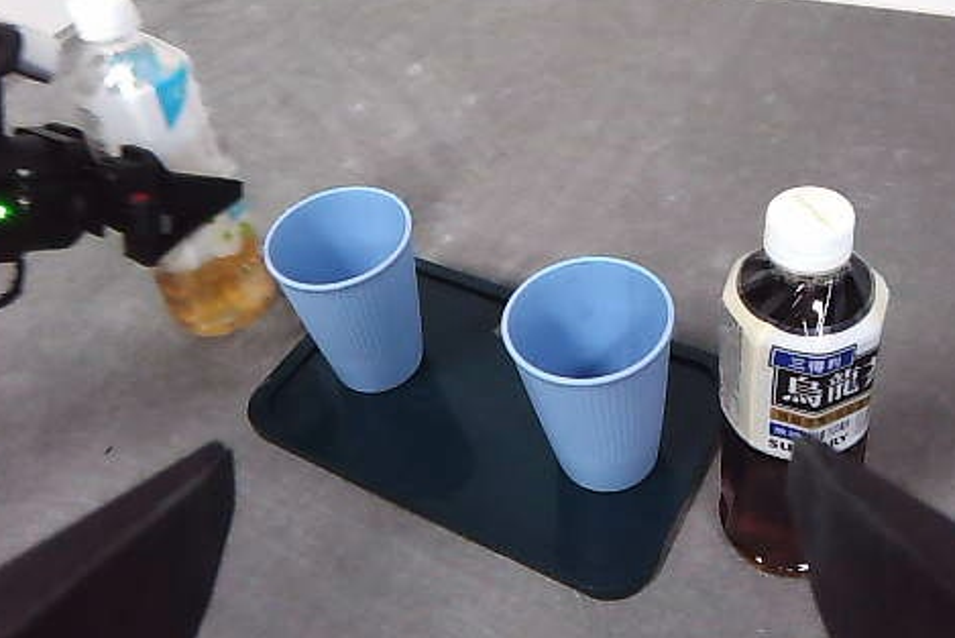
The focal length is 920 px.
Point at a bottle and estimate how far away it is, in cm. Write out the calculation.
Position in the image: (805, 302)
Edge pixels: (721, 368), (870, 391)
Span in pixels = sqrt((870 - 721)^2 + (391 - 368)^2) = 151 px
Actual span ≈ 5.7 cm
Depth = focal length * actual span / span in pixels = 920 * 5.7 / 151 = 34.7 cm
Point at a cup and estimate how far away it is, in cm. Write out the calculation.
Position in the image: (587, 323)
Edge pixels: (587, 257), (587, 488)
Span in pixels = 488 - 257 = 231 px
Actual span ≈ 12.2 cm
Depth = focal length * actual span / span in pixels = 920 * 12.2 / 231 = 48.6 cm
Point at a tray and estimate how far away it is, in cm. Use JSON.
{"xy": [451, 445], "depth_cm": 52.2}
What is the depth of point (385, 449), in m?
0.525
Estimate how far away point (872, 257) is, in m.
0.587
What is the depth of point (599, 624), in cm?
44.2
